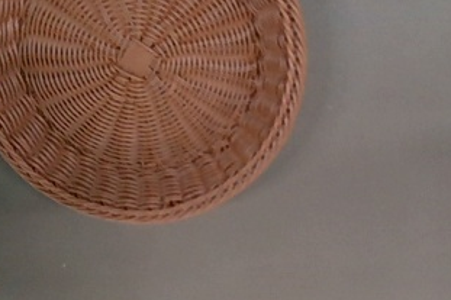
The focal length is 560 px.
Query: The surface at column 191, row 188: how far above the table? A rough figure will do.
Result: 39 millimetres
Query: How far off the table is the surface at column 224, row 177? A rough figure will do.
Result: 48 millimetres
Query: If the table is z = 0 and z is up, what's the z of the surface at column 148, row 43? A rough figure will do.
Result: 16 millimetres
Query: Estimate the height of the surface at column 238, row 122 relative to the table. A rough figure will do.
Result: 16 millimetres
